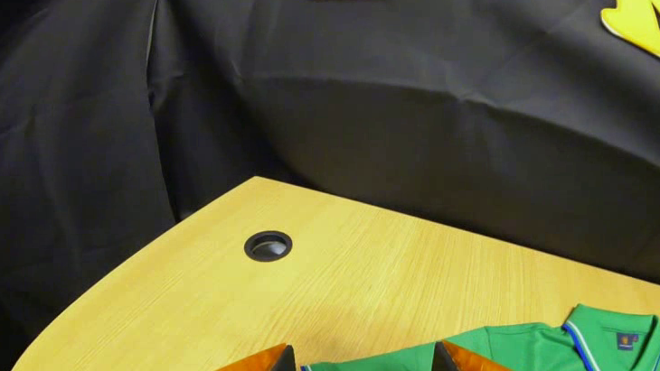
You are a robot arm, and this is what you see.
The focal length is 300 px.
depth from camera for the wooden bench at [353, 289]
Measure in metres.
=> 0.232 m
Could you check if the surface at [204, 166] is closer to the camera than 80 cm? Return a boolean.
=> true
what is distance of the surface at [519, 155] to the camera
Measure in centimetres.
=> 25.9 cm
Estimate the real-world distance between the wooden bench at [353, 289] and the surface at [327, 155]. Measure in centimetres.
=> 21.2 cm
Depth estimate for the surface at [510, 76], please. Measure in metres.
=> 0.234 m
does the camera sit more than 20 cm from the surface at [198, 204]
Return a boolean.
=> true
